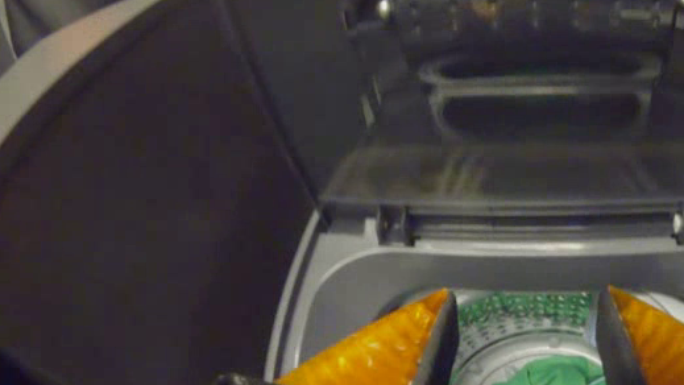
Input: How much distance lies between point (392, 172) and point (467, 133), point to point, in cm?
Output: 6.5
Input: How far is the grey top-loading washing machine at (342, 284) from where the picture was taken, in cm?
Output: 32.3
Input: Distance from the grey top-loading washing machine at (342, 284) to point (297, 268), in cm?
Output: 3.6
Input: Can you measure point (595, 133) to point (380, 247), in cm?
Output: 17.8
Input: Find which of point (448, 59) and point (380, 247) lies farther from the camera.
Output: point (380, 247)
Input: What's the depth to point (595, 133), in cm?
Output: 20.3
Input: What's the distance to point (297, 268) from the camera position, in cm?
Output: 32.3
